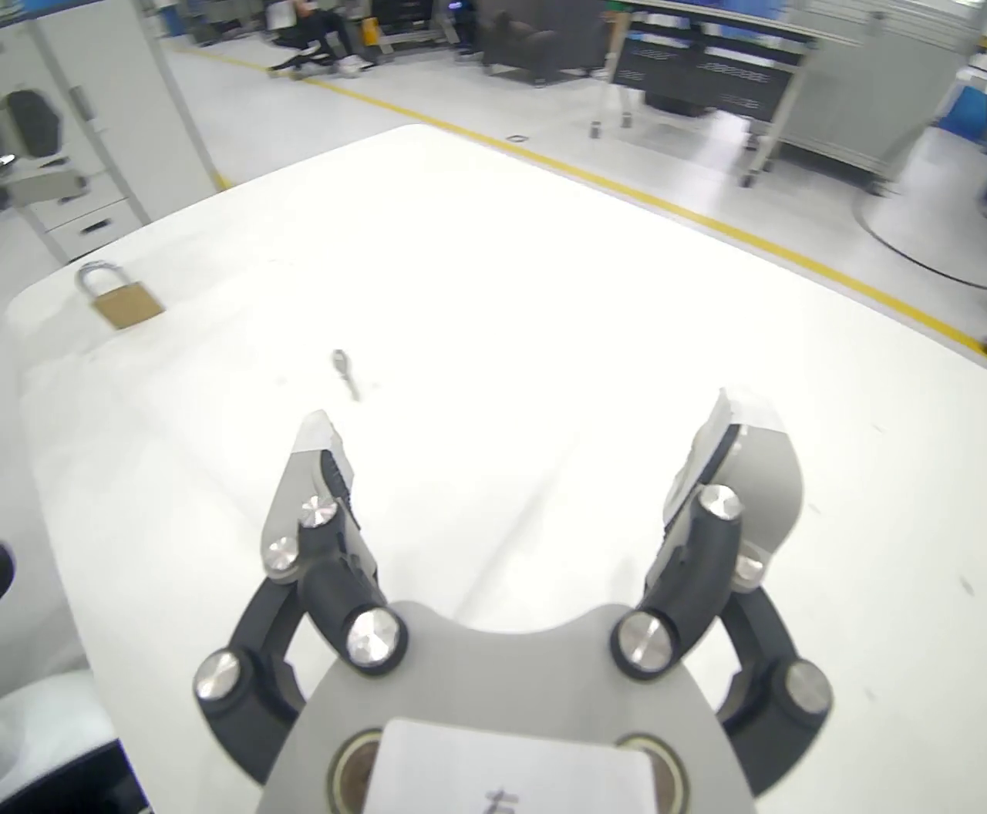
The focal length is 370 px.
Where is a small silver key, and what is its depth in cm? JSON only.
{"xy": [345, 371], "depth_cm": 27.6}
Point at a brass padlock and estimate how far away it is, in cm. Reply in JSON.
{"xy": [122, 298], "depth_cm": 30.5}
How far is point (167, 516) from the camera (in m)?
0.216
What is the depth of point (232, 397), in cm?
27.1
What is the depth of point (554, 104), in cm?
287.0
